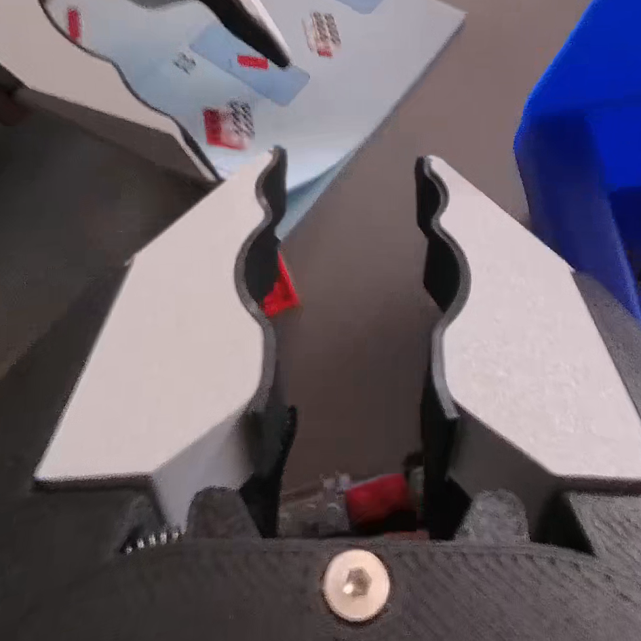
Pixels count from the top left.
**Find the distance between the booklet seen at (377, 39) and the camera. Measure in cm. Round it.**
21

**Which of point (258, 220) and point (20, 319) is at the greater distance from the camera?**
point (20, 319)

**Which lies at a shorter distance from the camera: point (435, 262) or point (415, 105)?**
point (435, 262)

**Which is farther from the spot the photo was taken from, point (291, 5) or point (605, 377)?**
point (291, 5)

**Work out how far point (515, 49) is from the camera's viewpoint. Measure in cm. Round it.**
20

**how far is it the booklet seen at (377, 39) to point (291, 5)
Measure in cm. Round it.**
4

